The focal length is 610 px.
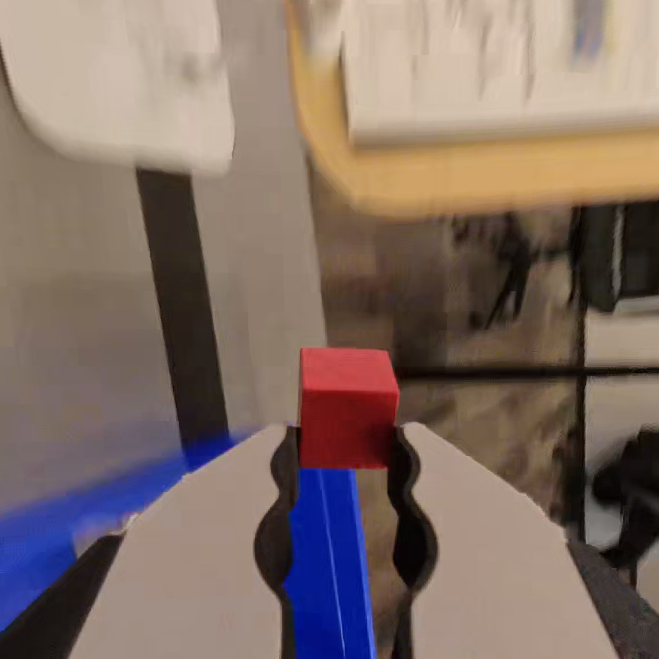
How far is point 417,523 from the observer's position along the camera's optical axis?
0.302 ft

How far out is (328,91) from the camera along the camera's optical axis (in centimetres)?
30.4

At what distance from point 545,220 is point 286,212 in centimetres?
350.2

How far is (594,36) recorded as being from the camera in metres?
0.33

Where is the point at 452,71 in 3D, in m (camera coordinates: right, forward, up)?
(0.057, 0.312, 0.109)

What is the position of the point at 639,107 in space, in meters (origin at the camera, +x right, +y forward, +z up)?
(0.152, 0.330, 0.101)

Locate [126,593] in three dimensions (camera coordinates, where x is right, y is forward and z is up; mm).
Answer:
(-28, 76, -36)

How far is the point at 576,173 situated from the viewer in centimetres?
32.7

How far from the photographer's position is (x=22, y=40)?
0.36 m

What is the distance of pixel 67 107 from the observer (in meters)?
0.38

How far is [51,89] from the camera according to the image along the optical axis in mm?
373

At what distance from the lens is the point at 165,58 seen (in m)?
0.44

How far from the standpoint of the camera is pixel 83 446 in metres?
0.36
